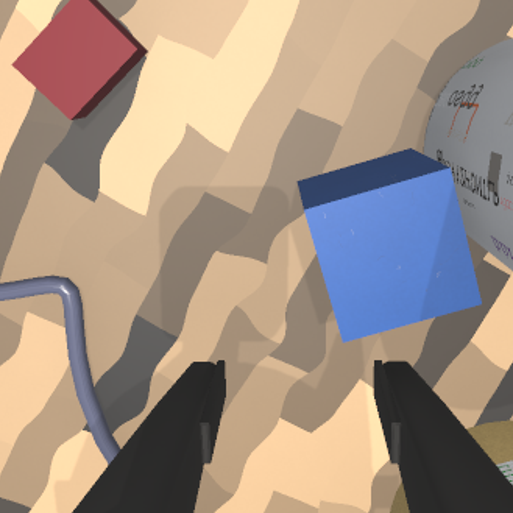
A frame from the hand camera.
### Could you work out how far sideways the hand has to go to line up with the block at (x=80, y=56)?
4.9 cm to the left.

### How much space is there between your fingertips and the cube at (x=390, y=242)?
~3.2 cm.

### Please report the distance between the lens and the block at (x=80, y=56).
~11.6 cm.

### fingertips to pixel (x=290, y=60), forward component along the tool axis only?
~3.6 cm.

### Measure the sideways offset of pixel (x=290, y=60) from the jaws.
0.2 cm to the left.

